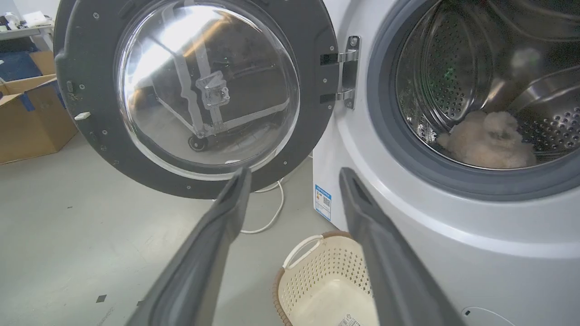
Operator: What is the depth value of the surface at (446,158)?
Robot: Depth: 43.3 centimeters.
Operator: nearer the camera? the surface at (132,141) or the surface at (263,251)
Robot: The surface at (132,141) is closer to the camera.
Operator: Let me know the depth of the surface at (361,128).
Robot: 48.3 centimeters, roughly.
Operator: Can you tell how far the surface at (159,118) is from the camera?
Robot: Close to 34.9 centimeters.
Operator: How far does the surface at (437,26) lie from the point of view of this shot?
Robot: 61.1 centimeters from the camera.
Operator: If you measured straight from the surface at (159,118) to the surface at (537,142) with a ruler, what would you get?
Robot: The distance is about 80.0 centimeters.
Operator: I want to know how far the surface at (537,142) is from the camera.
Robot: Roughly 48.9 centimeters from the viewpoint.
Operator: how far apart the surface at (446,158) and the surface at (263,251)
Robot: Just about 53.2 centimeters.
